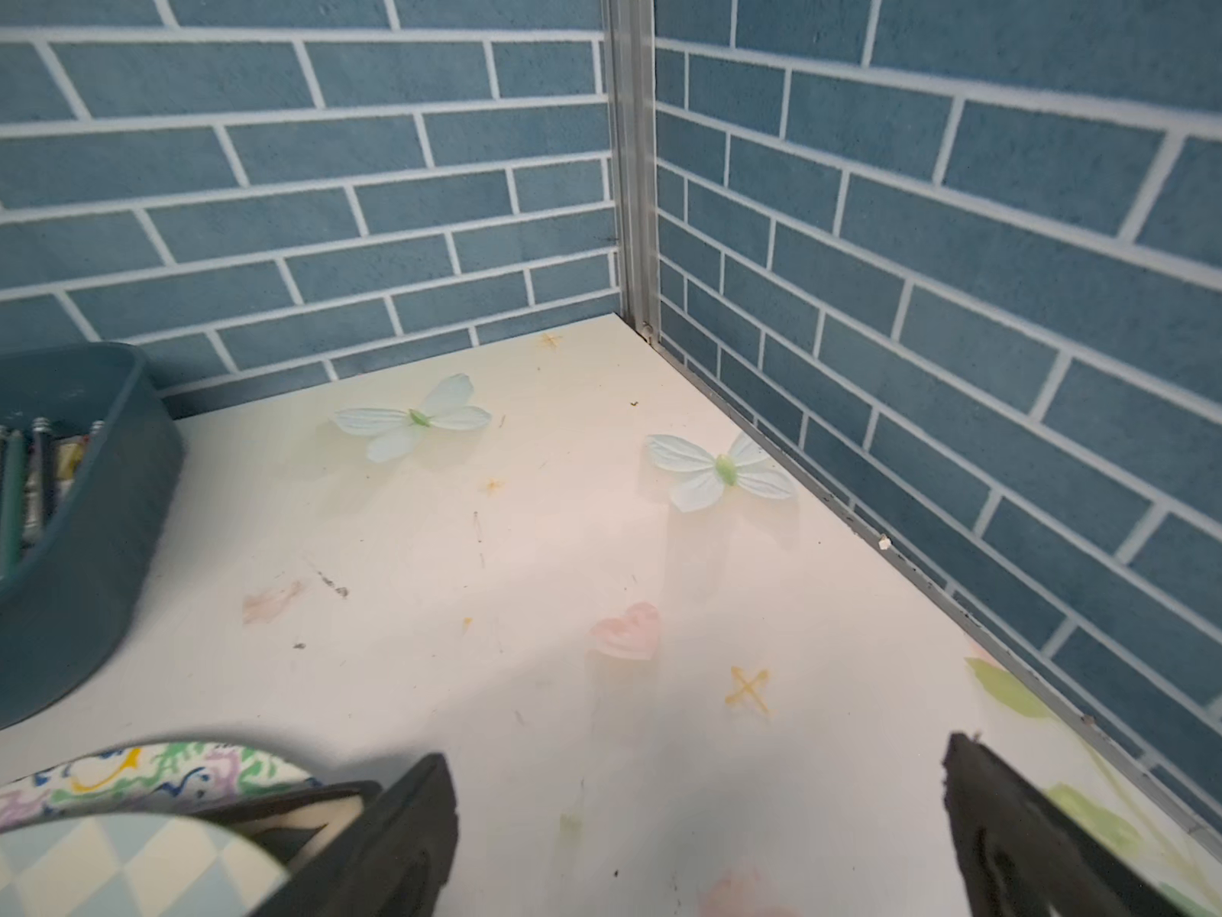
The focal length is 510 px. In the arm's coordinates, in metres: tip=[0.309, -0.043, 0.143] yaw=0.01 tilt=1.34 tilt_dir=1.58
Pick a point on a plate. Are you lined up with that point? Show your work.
Plate: at (109, 865)
Spot straight below the gripper: below the image
Error right in the image ≈ -0.198 m
Error up in the image ≈ 0.012 m
Image right, in the arm's axes = (cos(yaw), sin(yaw)) = (cos(0.01), sin(0.01)) = (1.000, 0.010)
Image up, in the arm's axes = (-sin(yaw), cos(yaw)) = (-0.010, 1.000)
Move = error right * image right + error up * image up = -0.198 * (1.000, 0.010) + 0.012 * (-0.010, 1.000) = (-0.198, 0.010) m
New position = tip + move = (0.309, -0.043) + (-0.198, 0.010) = (0.111, -0.033) m
Length of the move = sqrt((-0.198)^2 + 0.010^2) = 0.198 m
Lined up (within 0.02 m)? 0.198 >= 0.02, so no
